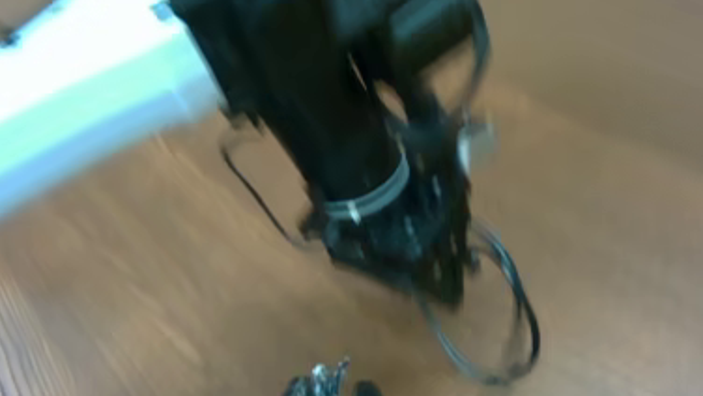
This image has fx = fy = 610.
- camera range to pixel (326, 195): 34.1 cm
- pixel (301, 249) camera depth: 74.2 cm
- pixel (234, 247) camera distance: 77.0 cm
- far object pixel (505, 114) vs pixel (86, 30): pixel (505, 114)
